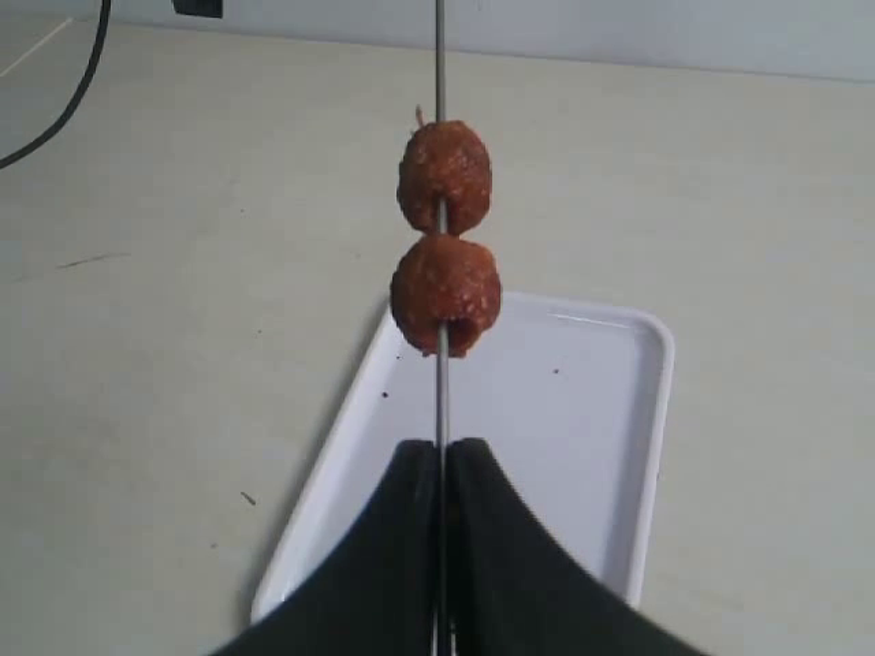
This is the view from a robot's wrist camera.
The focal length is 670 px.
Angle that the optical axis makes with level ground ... 52 deg
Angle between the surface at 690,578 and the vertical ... 90 deg
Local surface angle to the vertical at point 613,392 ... 89 deg
